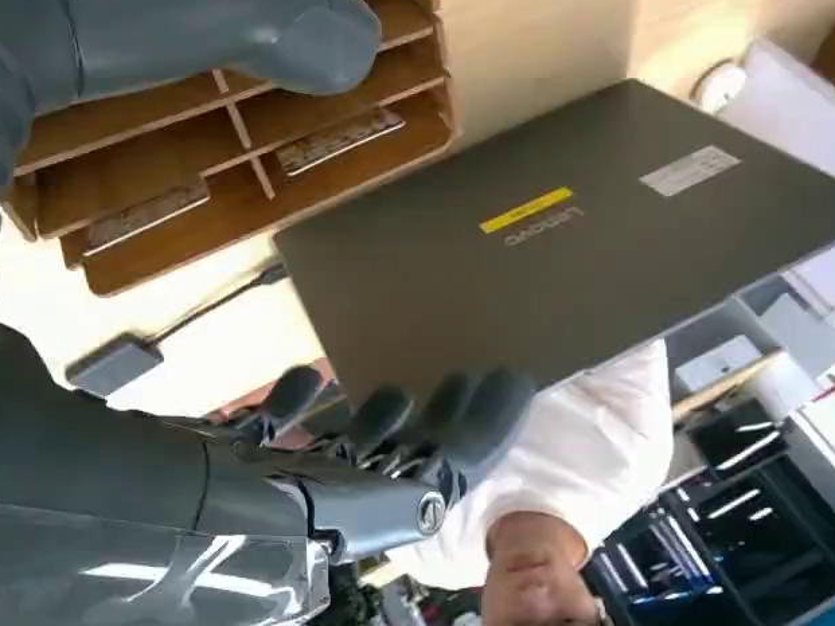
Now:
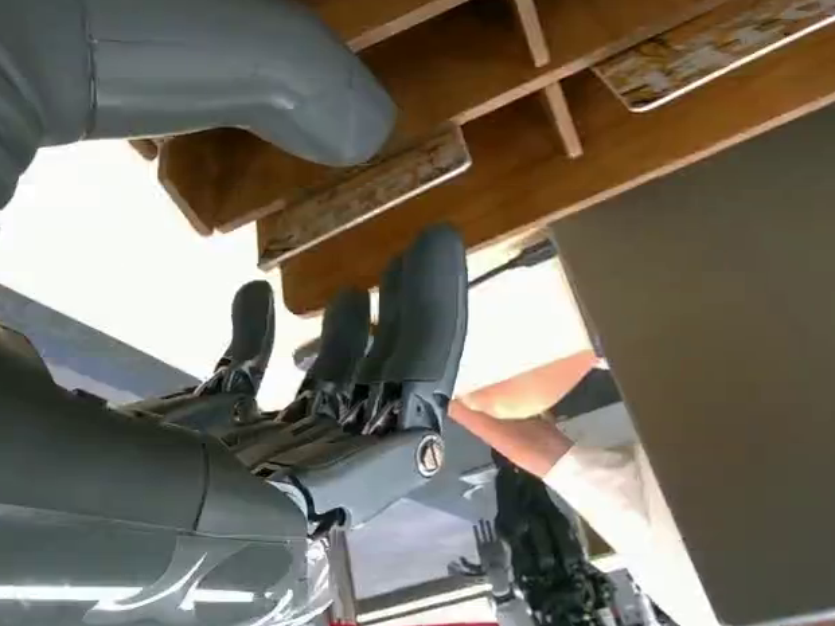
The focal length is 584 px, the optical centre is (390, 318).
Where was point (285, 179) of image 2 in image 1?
[91, 204]
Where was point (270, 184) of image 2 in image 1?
[81, 206]
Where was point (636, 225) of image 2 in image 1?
[336, 247]
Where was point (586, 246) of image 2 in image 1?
[304, 263]
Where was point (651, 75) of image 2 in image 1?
[298, 158]
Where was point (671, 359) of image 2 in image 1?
[355, 329]
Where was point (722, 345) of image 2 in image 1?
[384, 317]
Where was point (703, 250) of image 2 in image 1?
[375, 262]
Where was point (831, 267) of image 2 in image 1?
[441, 268]
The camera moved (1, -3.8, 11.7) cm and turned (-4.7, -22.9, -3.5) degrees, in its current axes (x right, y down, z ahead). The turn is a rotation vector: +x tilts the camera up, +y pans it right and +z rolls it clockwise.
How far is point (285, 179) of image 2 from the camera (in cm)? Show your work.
Same point in image 1: (91, 204)
Lens distortion: small
Without the rotation = (91, 204) rotated by (4.7, 22.9, 3.5) degrees = (352, 158)
Disparity in x = 352 - 285 = 67 px
Pixels from centre = 352 - 390 = -38 px
Depth = (focal length * move right - pixels from centre * move ahead) / disparity = (584 * 1 - (-38) * 11.7) / 67 = (584 - (-444.6)) / 67 = 1028.6 / 67 = 15.4 cm
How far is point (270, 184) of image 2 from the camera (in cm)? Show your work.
Same point in image 1: (81, 206)
Lens distortion: small
Without the rotation = (81, 206) rotated by (4.7, 22.9, 3.5) degrees = (344, 160)
Disparity in x = 344 - 270 = 74 px
Pixels from centre = 344 - 390 = -46 px
Depth = (focal length * move right - pixels from centre * move ahead) / disparity = (584 * 1 - (-46) * 11.7) / 74 = (584 - (-538.2)) / 74 = 1122.2 / 74 = 15.2 cm
